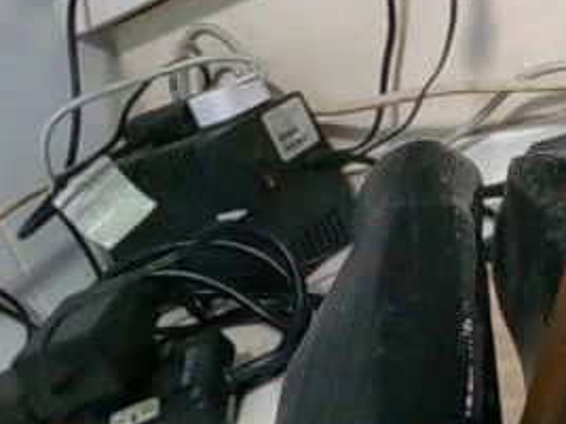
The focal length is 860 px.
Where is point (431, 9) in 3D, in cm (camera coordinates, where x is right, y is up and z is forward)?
(9.7, 13.2, 53.3)

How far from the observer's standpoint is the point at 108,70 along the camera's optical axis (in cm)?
76.0

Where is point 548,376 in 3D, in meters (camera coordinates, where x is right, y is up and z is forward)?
(0.019, -0.012, 0.060)

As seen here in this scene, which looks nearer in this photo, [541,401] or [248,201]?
[541,401]

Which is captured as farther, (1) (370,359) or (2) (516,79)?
(2) (516,79)

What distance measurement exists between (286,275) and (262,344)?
2.07 inches

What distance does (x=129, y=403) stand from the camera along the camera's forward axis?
17.20 inches

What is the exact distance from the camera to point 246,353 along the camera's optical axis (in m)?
0.481

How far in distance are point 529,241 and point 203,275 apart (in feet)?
1.375

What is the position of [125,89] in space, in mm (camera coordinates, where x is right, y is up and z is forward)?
(-115, 93, 653)

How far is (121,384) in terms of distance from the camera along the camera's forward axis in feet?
1.387

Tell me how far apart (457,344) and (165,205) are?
0.519 m

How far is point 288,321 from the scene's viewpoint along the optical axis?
1.526 feet

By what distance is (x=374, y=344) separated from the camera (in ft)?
0.209

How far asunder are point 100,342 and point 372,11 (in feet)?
0.935

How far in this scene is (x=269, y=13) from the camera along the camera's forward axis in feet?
2.065

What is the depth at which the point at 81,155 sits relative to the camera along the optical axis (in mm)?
702

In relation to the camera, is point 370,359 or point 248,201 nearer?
point 370,359

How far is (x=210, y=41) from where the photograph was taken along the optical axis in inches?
26.97

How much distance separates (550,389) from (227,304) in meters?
0.464
